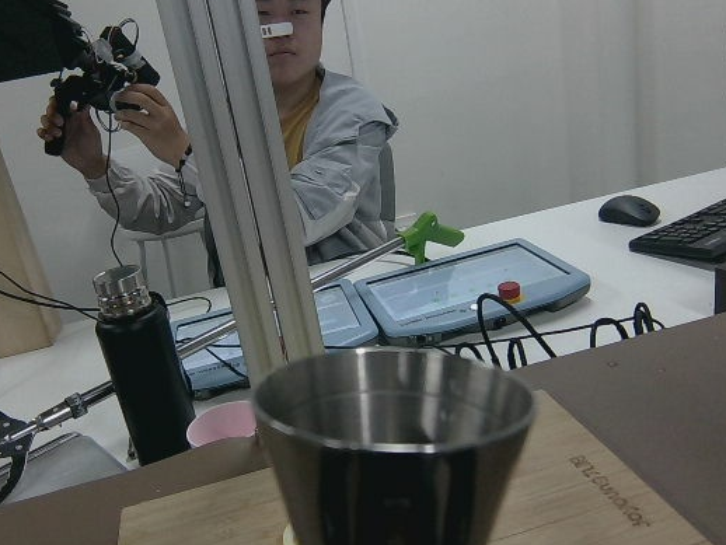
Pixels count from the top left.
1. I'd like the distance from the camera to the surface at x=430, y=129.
Around 2.52 meters.
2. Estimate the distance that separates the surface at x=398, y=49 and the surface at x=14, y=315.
1.76 meters
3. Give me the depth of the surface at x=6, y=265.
Looks like 1.02 meters.
